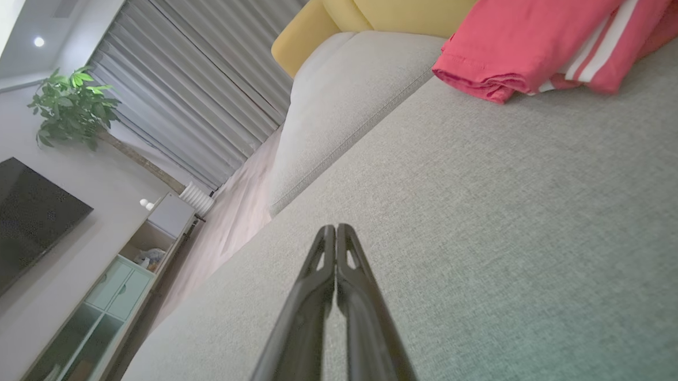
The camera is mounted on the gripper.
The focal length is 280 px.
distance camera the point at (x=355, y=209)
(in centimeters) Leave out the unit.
27.3
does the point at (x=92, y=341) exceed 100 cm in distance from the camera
Yes.
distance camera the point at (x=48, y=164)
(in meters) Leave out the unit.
2.386
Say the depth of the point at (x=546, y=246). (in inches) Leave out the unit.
5.5
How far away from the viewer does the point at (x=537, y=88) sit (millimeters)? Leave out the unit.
189
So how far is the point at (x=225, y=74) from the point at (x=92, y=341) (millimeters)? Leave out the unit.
2897
